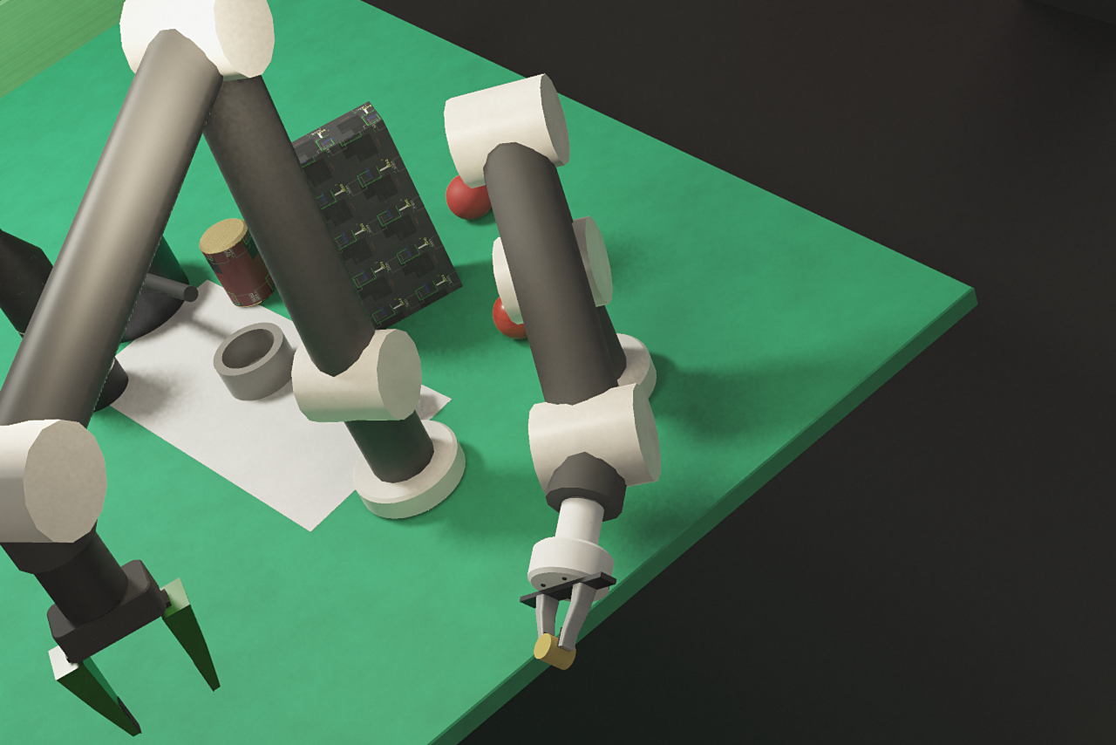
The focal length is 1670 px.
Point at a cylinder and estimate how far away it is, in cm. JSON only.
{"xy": [553, 652], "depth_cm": 156.6}
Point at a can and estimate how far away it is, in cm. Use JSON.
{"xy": [237, 263], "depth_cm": 232.4}
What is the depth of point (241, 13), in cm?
161.5
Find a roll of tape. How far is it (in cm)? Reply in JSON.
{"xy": [249, 351], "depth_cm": 226.9}
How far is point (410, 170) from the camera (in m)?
2.505
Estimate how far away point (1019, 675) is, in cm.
235.6
